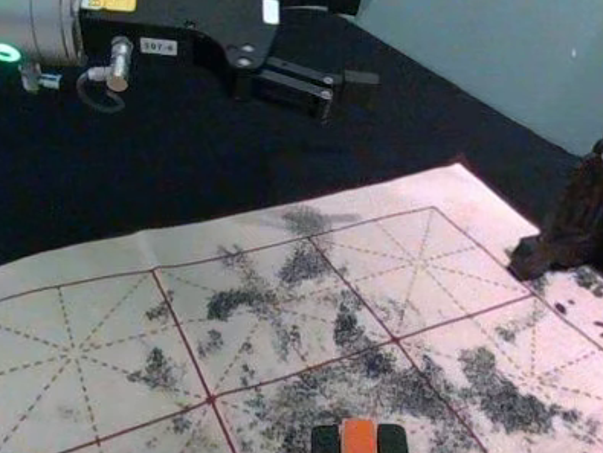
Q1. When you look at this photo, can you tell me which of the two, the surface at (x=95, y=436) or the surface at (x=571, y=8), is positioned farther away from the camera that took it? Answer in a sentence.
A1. Of the surface at (x=95, y=436) and the surface at (x=571, y=8), the one sitting further away is the surface at (x=571, y=8).

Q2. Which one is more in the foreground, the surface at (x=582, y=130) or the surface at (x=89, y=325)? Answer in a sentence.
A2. Measured from the camera, the closer of the surface at (x=582, y=130) and the surface at (x=89, y=325) is the surface at (x=89, y=325).

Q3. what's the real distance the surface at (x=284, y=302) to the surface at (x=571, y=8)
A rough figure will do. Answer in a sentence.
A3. The surface at (x=284, y=302) and the surface at (x=571, y=8) are 0.34 m apart.

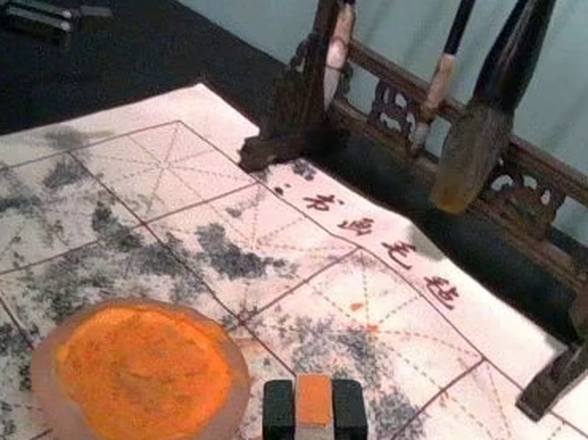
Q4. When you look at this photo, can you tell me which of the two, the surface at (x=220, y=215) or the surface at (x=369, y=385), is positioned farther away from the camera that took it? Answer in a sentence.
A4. Of the surface at (x=220, y=215) and the surface at (x=369, y=385), the one sitting further away is the surface at (x=220, y=215).

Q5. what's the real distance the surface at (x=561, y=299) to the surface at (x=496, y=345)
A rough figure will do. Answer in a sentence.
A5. The surface at (x=561, y=299) and the surface at (x=496, y=345) are 0.07 m apart.

